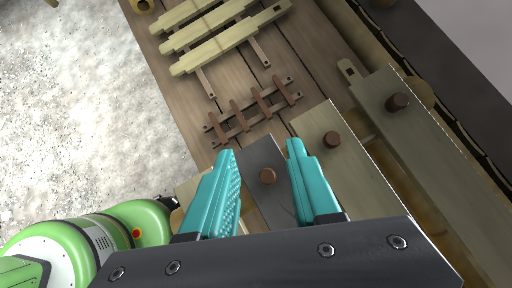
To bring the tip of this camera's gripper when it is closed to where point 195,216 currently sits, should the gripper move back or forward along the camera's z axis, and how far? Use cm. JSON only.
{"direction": "back", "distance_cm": 6.2}

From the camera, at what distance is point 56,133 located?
133.6 cm

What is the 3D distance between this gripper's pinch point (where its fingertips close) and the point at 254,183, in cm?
4.6

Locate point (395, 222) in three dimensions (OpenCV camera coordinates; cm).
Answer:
(3.9, 2.2, 5.9)

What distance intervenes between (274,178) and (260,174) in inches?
0.48

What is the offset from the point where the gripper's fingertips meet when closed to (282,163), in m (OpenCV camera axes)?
(0.020, 0.006, 0.038)

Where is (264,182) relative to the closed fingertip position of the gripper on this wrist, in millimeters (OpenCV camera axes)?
(3, 20, 23)

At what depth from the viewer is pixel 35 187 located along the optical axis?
1.287m

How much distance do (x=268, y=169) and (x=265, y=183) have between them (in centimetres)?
1.2

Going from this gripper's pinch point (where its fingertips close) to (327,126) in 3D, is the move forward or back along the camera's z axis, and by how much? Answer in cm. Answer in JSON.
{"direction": "forward", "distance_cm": 3.9}

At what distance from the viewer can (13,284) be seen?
0.554 m

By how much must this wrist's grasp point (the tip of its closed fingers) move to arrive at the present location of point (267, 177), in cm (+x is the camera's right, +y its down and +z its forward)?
(0.5, 1.6, 2.3)

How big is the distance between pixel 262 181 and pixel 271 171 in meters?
0.011

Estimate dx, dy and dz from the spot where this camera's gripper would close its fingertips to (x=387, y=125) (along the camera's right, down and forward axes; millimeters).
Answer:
(111, -28, 32)

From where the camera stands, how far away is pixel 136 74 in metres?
1.333

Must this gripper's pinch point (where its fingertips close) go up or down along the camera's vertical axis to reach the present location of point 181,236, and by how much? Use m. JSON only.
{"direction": "down", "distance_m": 0.024}

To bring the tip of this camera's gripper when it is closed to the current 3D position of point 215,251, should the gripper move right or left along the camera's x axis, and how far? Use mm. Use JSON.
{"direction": "left", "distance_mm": 16}

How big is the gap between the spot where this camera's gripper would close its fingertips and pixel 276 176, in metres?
0.043

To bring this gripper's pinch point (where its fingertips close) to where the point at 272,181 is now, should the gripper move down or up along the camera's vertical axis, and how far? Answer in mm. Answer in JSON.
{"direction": "down", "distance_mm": 19}

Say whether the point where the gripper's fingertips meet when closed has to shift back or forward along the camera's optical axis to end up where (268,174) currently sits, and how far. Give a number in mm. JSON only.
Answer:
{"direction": "forward", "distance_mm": 24}
